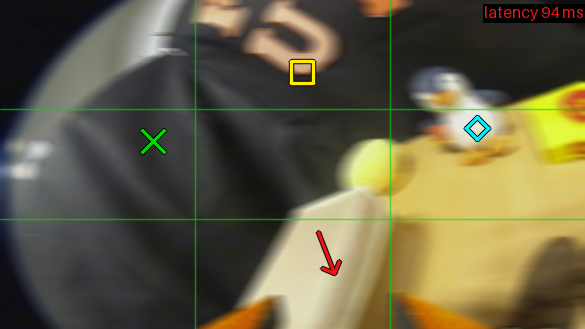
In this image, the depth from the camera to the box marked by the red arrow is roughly 19.7 centimetres.
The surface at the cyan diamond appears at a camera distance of 30.7 centimetres.
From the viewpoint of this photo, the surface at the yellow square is 77.6 centimetres away.
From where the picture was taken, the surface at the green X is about 85.6 centimetres away.
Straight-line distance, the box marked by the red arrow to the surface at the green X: 96.5 centimetres.
